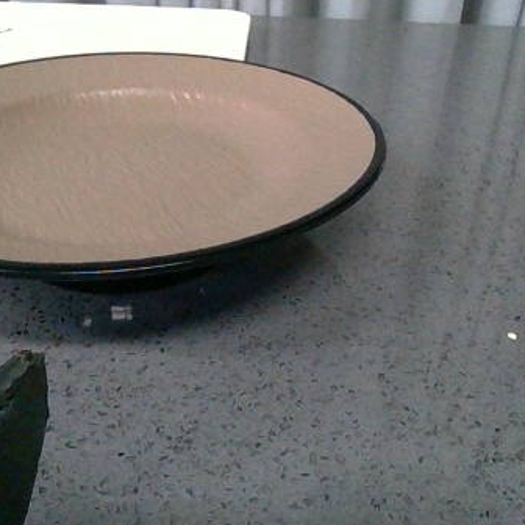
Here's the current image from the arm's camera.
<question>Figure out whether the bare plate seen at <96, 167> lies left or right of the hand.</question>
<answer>left</answer>
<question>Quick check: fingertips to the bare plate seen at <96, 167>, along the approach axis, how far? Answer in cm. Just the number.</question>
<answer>19.6</answer>
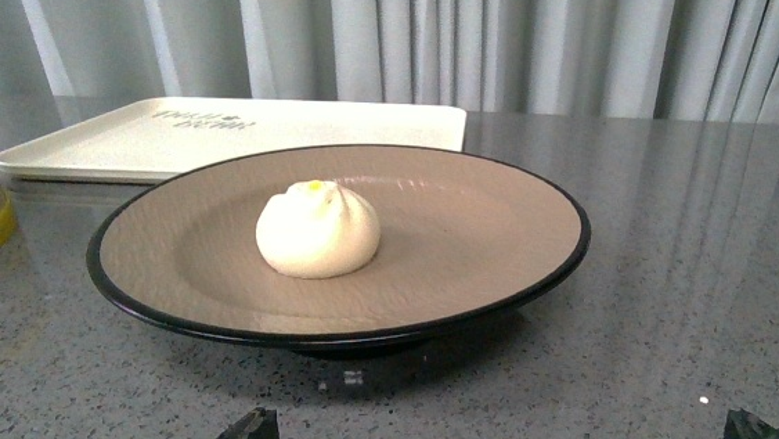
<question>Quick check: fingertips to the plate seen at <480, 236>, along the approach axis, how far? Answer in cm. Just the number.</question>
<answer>19.4</answer>
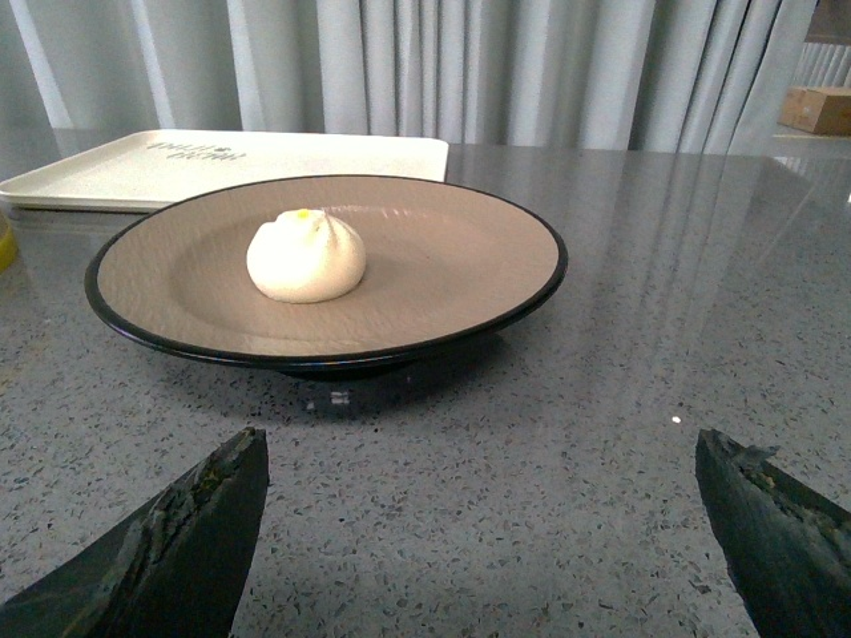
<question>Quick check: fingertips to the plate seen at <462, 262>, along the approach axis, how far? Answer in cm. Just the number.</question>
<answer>19.4</answer>
